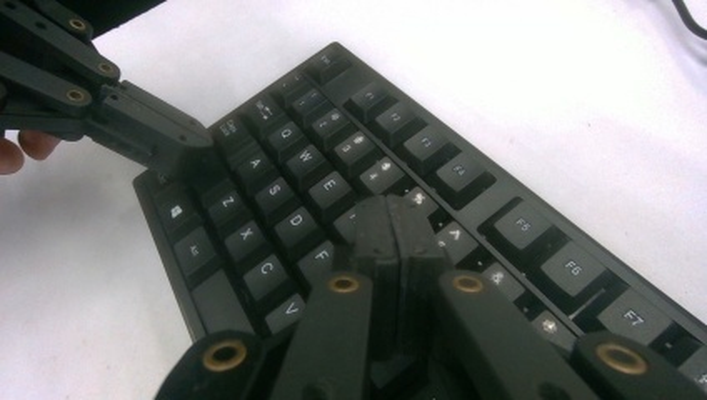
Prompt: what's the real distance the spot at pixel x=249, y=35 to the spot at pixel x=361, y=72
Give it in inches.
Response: 4.3in

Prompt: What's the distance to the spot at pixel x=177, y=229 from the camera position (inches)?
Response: 6.0in

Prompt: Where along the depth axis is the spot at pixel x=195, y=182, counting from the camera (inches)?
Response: 6.5in

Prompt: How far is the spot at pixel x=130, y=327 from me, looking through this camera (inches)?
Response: 6.0in

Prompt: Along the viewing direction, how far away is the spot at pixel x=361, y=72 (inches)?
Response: 6.9in

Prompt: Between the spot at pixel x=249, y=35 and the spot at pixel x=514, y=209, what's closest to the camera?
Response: the spot at pixel x=514, y=209

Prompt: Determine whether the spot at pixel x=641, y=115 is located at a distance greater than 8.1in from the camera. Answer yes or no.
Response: no

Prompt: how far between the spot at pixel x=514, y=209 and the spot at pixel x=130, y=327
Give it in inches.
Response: 6.3in

